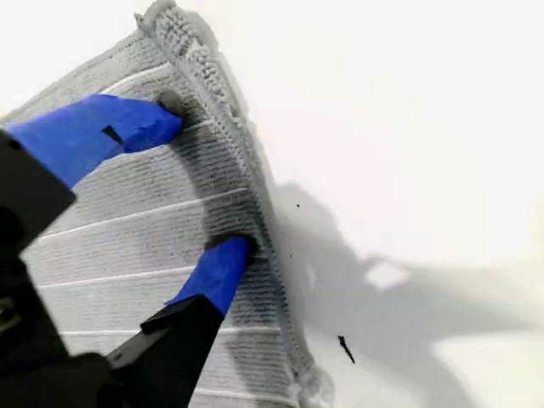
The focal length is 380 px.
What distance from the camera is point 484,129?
11.0 centimetres

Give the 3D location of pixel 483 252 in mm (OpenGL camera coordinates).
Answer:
(63, -15, -117)

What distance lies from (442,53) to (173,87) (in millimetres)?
94

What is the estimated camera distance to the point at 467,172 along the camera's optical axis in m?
0.114

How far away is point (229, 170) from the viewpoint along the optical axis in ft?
0.478

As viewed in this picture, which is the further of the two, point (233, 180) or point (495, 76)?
point (233, 180)

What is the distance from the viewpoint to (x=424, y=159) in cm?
11.9

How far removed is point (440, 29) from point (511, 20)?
18mm

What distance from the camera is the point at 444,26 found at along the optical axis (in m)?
0.109

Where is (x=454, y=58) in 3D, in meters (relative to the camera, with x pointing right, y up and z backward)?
(0.051, 0.041, -0.110)

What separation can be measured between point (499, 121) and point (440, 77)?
20 mm

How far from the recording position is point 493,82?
10.6 centimetres

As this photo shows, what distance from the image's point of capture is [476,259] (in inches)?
4.65

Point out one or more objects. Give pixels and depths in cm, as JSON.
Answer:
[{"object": "towel", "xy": [128, 246], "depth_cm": 18.0}]

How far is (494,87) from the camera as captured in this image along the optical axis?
10.7cm

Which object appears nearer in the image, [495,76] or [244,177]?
[495,76]
